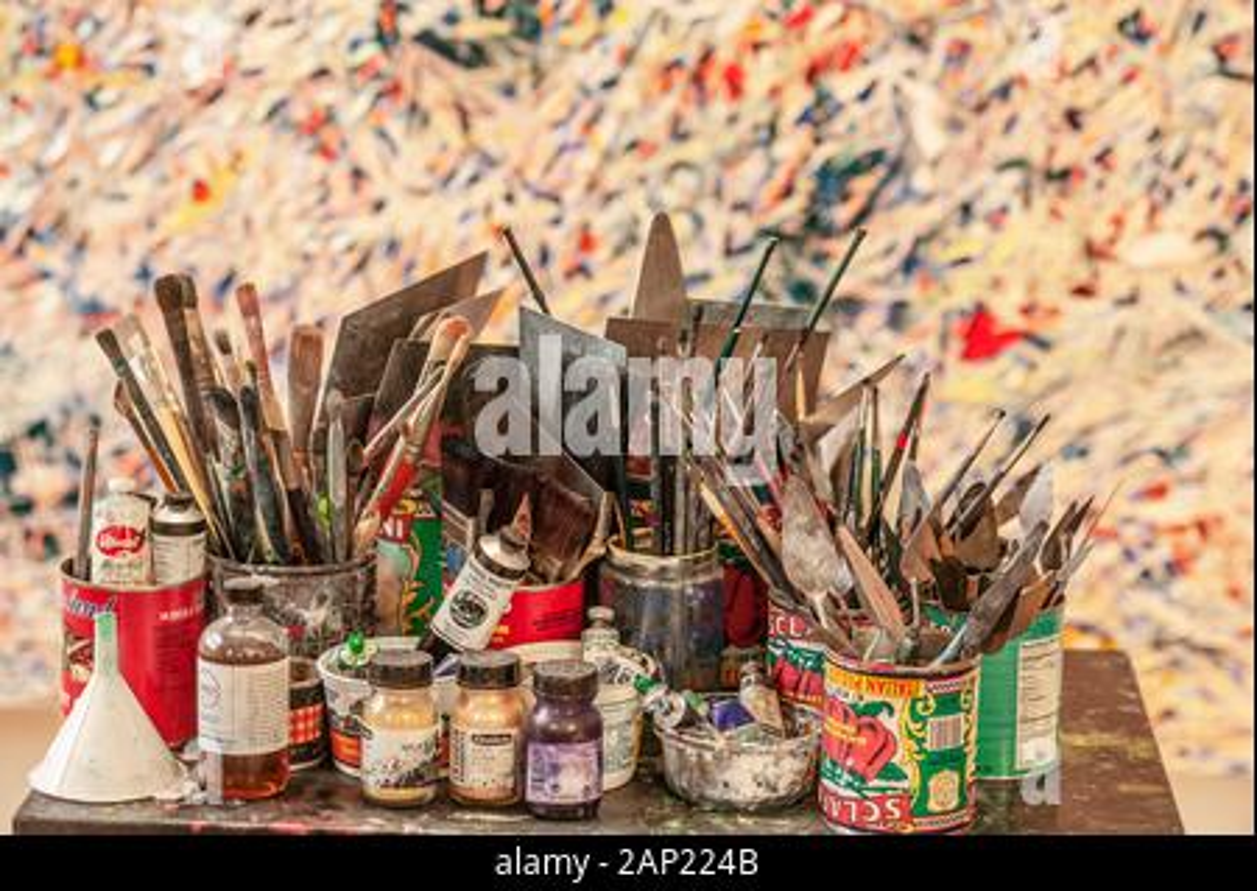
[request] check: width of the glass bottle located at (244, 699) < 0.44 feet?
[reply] Yes
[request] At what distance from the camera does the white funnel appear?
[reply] 7 feet
